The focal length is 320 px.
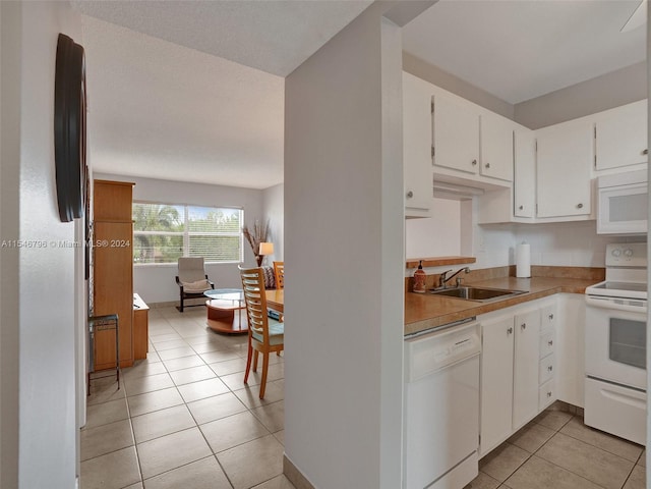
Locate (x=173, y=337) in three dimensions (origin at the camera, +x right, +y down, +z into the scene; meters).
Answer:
(-2.04, 1.25, 4.27)

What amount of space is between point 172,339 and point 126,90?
2.99 meters

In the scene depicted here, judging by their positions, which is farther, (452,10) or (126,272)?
(126,272)

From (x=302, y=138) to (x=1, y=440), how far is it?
1458 mm

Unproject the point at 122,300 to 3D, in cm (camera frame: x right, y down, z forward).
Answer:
(-200, 55, 313)

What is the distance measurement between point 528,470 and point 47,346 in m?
2.27

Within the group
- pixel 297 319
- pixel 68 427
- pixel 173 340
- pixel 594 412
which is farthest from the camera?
pixel 173 340

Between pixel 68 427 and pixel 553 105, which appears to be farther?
pixel 553 105

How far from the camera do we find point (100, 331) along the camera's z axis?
119 inches

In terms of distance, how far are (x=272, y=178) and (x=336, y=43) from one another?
16.2 feet

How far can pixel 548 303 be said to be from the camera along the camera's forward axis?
2.26 meters

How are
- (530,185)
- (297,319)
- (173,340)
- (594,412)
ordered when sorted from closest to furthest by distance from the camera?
(297,319)
(594,412)
(530,185)
(173,340)

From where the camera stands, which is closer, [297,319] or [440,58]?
[297,319]

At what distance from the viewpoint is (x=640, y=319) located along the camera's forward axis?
6.25 ft

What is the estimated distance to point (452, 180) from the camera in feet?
7.42

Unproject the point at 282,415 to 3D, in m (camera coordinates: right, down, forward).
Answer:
(-0.32, 1.26, 2.37)

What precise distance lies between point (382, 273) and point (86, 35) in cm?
222

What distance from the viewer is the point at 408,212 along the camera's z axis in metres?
1.76

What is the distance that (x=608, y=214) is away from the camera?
2.29 metres

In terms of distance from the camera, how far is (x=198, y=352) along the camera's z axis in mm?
3676

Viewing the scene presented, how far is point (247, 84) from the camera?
98.3 inches

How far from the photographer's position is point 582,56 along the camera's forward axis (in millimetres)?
2312

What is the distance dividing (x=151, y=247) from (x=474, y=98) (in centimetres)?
597
